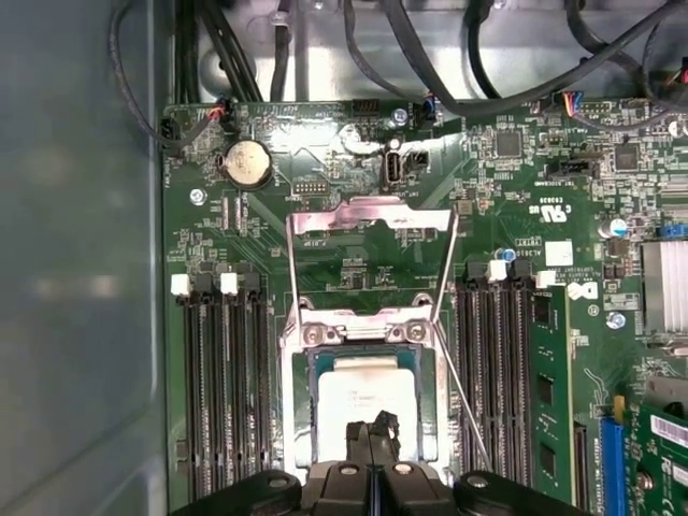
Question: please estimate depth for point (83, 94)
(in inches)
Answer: That's 5.5 inches.

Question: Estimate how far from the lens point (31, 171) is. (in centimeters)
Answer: 11.5 centimeters, roughly.

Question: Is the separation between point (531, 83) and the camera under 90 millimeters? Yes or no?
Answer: No.

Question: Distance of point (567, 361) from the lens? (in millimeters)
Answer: Somewhere near 169 millimeters.

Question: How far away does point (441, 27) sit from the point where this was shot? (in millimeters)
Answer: About 218 millimeters from the camera.

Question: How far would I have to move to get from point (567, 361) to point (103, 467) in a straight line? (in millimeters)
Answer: 177 millimeters or so.

